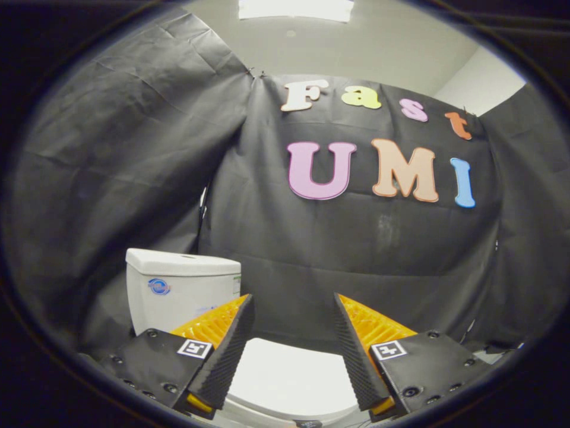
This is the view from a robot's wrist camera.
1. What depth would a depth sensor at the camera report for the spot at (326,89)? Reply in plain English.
Maybe 885 millimeters.
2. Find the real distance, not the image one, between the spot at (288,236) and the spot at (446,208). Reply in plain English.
Close to 726 millimeters.
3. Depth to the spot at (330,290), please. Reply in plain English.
Roughly 676 millimeters from the viewpoint.
